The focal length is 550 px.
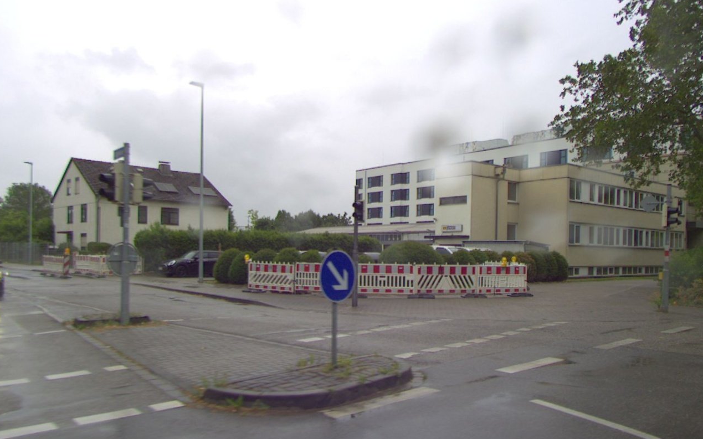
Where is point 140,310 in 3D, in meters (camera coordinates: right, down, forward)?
(-5.09, 2.12, 13.21)

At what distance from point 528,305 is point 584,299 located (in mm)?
2697

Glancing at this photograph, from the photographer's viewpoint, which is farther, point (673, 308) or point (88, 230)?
point (88, 230)

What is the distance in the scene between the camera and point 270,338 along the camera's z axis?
9346mm

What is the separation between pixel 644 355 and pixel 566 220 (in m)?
29.1

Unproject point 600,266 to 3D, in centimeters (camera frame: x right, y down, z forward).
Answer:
(1733, 311, 3810)

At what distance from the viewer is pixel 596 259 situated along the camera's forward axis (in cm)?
3749

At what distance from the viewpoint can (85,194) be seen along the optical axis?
52.5 m

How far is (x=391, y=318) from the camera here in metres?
12.7

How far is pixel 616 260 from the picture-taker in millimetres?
39164

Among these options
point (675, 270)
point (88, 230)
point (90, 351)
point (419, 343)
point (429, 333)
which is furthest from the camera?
point (88, 230)

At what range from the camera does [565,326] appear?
455 inches

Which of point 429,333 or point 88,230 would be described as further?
point 88,230

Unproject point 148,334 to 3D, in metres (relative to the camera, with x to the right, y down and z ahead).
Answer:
(-3.52, 1.92, 9.46)

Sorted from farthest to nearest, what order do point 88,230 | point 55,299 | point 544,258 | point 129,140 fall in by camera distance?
1. point 88,230
2. point 544,258
3. point 55,299
4. point 129,140

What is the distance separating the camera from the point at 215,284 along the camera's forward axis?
22165 millimetres

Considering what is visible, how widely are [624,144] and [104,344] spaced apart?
2198 centimetres

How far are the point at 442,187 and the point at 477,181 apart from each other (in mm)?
2596

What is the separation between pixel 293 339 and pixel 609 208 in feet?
115

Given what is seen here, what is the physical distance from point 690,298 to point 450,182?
20224 millimetres

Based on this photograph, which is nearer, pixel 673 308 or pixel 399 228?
pixel 673 308

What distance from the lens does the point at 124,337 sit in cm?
896

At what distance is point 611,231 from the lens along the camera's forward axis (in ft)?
128
